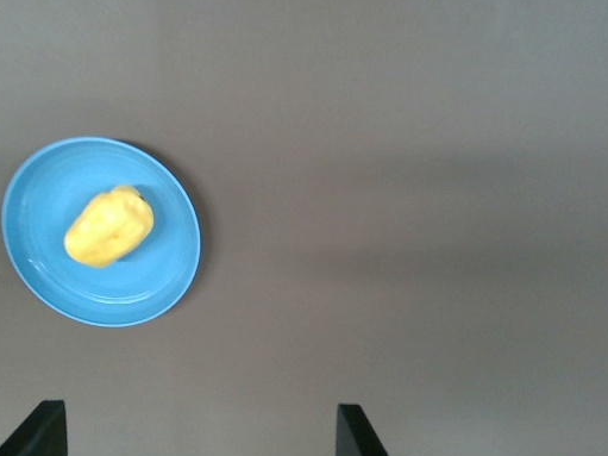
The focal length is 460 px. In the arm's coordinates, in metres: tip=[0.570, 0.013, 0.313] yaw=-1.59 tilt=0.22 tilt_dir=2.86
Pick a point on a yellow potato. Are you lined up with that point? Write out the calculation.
Yellow potato: pixel (116, 222)
Going straight down, the gripper lands at: (240, 202)
Error right in the picture: about -0.111 m
Error up in the picture: about -0.006 m
Picture right, in the arm's axes = (cos(yaw), sin(yaw)) = (cos(-1.59), sin(-1.59)) = (-0.019, -1.000)
Picture up, in the arm's axes = (-sin(yaw), cos(yaw)) = (1.000, -0.019)
Move = error right * picture right + error up * picture up = -0.111 * (-0.019, -1.000) + (-0.006) * (1.000, -0.019) = (-0.004, 0.111) m
Goal = tip + move = (0.570, 0.013) + (-0.004, 0.111) = (0.566, 0.124) m
Length of the move = sqrt((-0.004)^2 + 0.111^2) = 0.111 m
Lined up (within 0.02 m)? 0.111 >= 0.02, so no
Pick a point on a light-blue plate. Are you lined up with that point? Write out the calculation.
Light-blue plate: pixel (126, 293)
Going straight down, the gripper lands at: (240, 202)
Error right in the picture: about -0.122 m
Error up in the picture: about -0.099 m
Picture right, in the arm's axes = (cos(yaw), sin(yaw)) = (cos(-1.59), sin(-1.59)) = (-0.019, -1.000)
Picture up, in the arm's axes = (-sin(yaw), cos(yaw)) = (1.000, -0.019)
Move = error right * picture right + error up * picture up = -0.122 * (-0.019, -1.000) + (-0.099) * (1.000, -0.019) = (-0.097, 0.124) m
Goal = tip + move = (0.570, 0.013) + (-0.097, 0.124) = (0.473, 0.137) m
Length of the move = sqrt((-0.097)^2 + 0.124^2) = 0.157 m
Lined up (within 0.02 m)? 0.157 >= 0.02, so no
